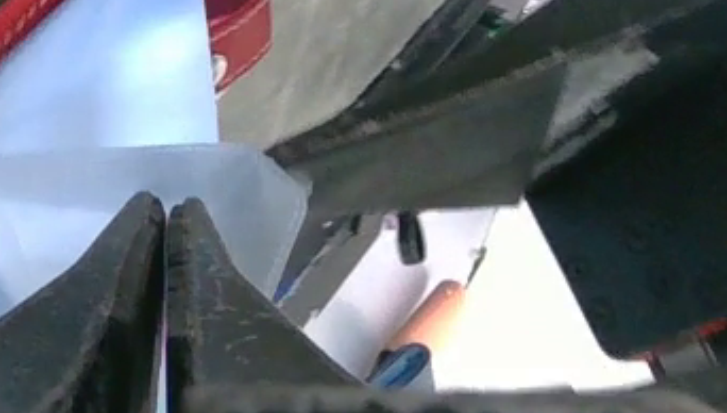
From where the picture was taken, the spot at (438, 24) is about 16.3 inches away.
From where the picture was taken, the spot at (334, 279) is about 17.5 inches away.
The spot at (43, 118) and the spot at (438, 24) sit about 10.9 inches from each other.
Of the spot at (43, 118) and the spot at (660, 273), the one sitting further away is the spot at (660, 273).
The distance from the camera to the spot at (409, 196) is 6.9 inches.
